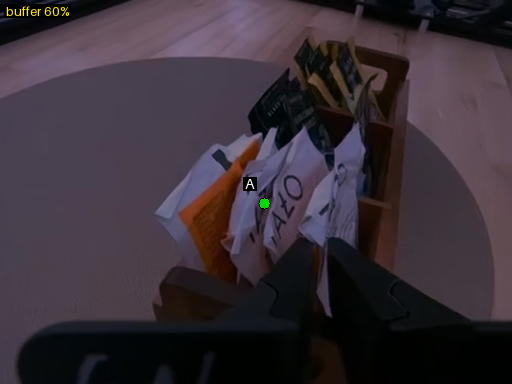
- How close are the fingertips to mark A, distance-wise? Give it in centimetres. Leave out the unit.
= 2.7
